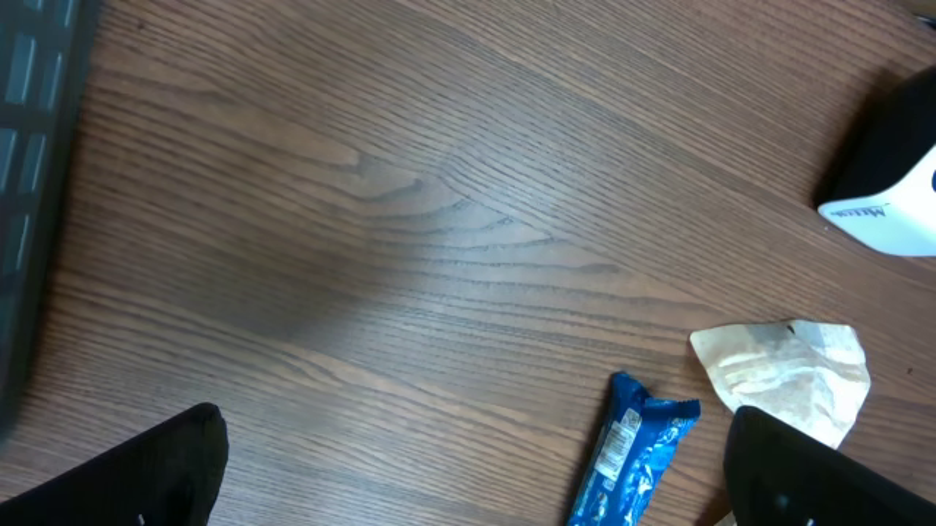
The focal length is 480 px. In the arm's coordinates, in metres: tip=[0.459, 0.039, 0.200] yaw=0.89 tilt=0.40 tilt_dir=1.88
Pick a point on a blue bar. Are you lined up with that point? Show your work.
Blue bar: pixel (629, 453)
Spot straight below the gripper: (394, 276)
Error right in the image ≈ 0.149 m
Error up in the image ≈ -0.115 m
Image right, in the arm's axes = (cos(yaw), sin(yaw)) = (cos(0.89), sin(0.89)) = (0.629, 0.777)
Image up, in the arm's axes = (-sin(yaw), cos(yaw)) = (-0.777, 0.629)
Move = error right × image right + error up × image up = 0.149 × (0.629, 0.777) + (-0.115) × (-0.777, 0.629) = (0.183, 0.043) m
Goal = tip + move = (0.459, 0.039) + (0.183, 0.043) = (0.642, 0.082) m
Distance to move = √(0.183² + 0.043²) = 0.188 m
Lined up (within 0.02 m)? 0.188 ≥ 0.02, so no
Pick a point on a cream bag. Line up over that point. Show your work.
Cream bag: pixel (791, 371)
Spot straight below the gripper: (394, 276)
Error right in the image ≈ 0.309 m
Error up in the image ≈ -0.082 m
Image right, in the arm's axes = (cos(yaw), sin(yaw)) = (cos(0.89), sin(0.89)) = (0.629, 0.777)
Image up, in the arm's axes = (-sin(yaw), cos(yaw)) = (-0.777, 0.629)
Move = error right × image right + error up × image up = 0.309 × (0.629, 0.777) + (-0.082) × (-0.777, 0.629) = (0.258, 0.189) m
Goal = tip + move = (0.459, 0.039) + (0.258, 0.189) = (0.717, 0.228) m
Distance to move = √(0.258² + 0.189²) = 0.320 m
Already lined up (within 0.02 m)? 0.320 ≥ 0.02, so no
